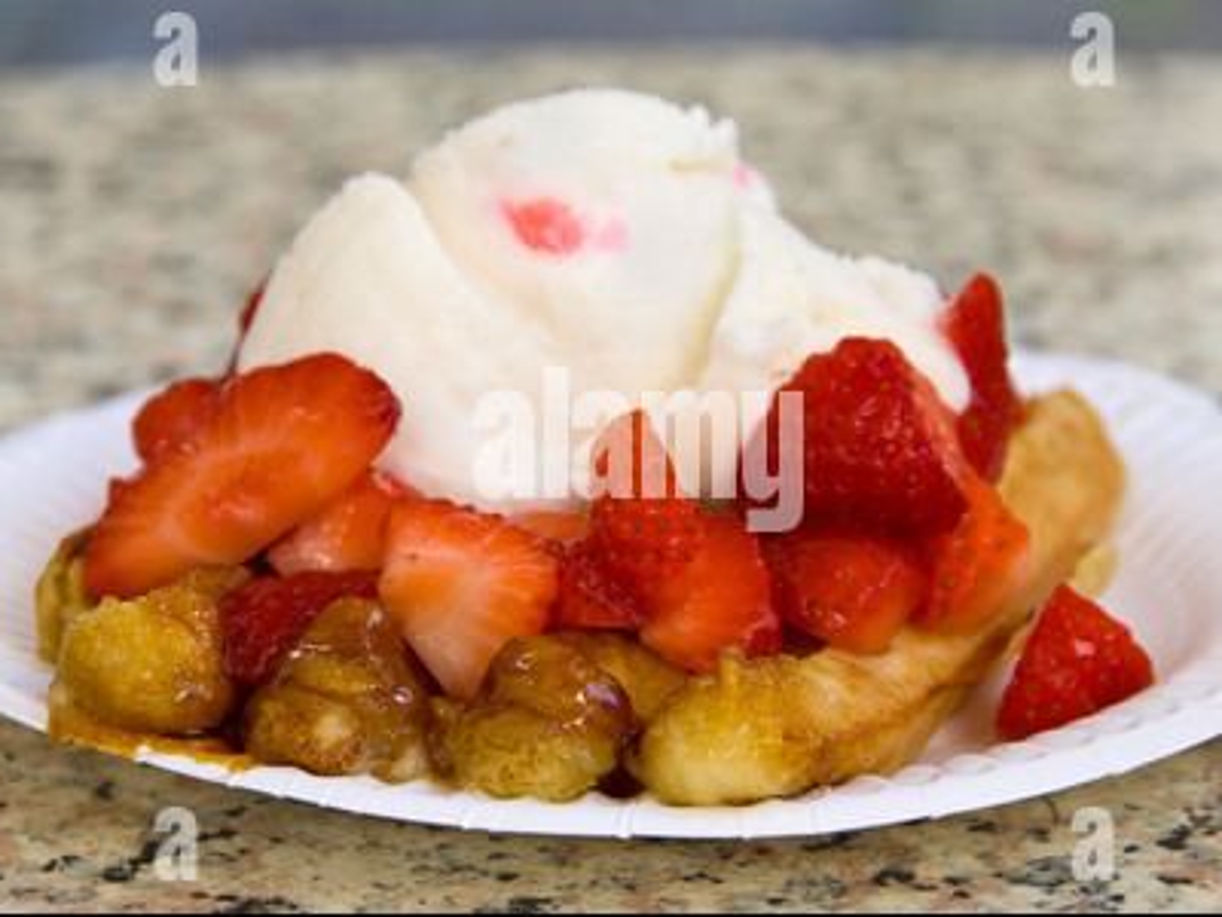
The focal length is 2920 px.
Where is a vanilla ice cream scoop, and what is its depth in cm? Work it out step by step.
Pixel: (575, 291)
Opposite edges: (258, 310), (930, 285)
Apparent size = sqrt((930 - 258)^2 + (310 - 285)^2) = 672 px
Real size ≈ 9.8 cm
Distance from the camera = focal length * real size / apparent size = 2920 * 9.8 / 672 = 42.6 cm
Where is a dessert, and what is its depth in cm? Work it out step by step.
Pixel: (588, 496)
Opposite edges: (65, 542), (1119, 469)
Apparent size = sqrt((1119 - 65)^2 + (542 - 469)^2) = 1057 px
Real size ≈ 14.8 cm
Distance from the camera = focal length * real size / apparent size = 2920 * 14.8 / 1057 = 40.9 cm
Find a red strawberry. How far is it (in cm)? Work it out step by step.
Pixel: (242, 472)
Opposite edges: (87, 579), (380, 380)
Apparent size = sqrt((380 - 87)^2 + (579 - 380)^2) = 354 px
Real size ≈ 4.9 cm
Distance from the camera = focal length * real size / apparent size = 2920 * 4.9 / 354 = 40.4 cm
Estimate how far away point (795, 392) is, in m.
0.407
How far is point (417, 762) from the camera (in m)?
0.373
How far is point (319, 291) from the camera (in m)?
0.429
